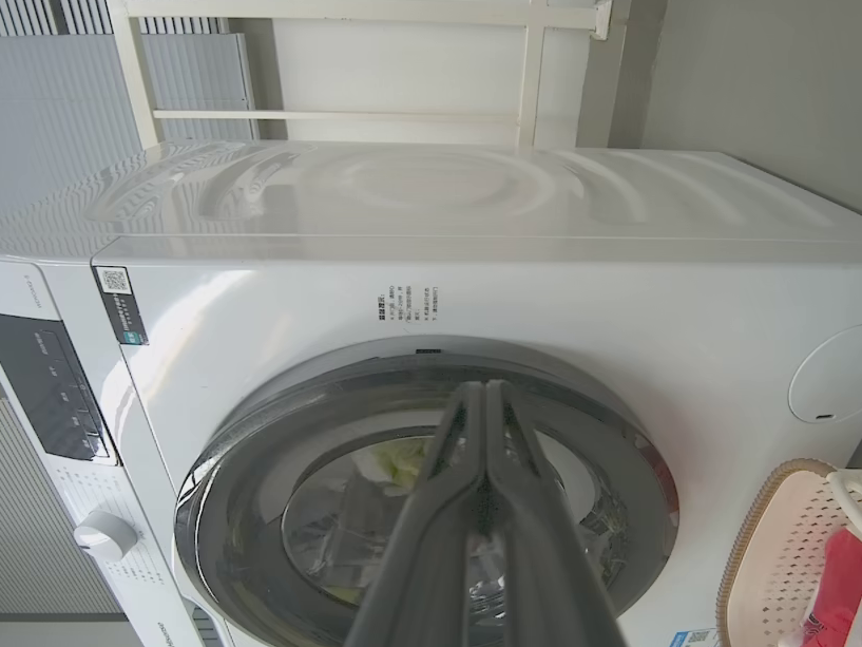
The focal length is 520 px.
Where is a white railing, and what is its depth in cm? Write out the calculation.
Location: (533, 15)
Edge pixels: (115, 41), (542, 41)
Apparent size = 542 - 115 = 427 px
True size: about 74.2 cm
Depth = focal length * true size / apparent size = 520 * 74.2 / 427 = 90.4 cm
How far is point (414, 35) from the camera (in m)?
1.015
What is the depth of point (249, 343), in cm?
39.5
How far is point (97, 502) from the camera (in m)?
0.461
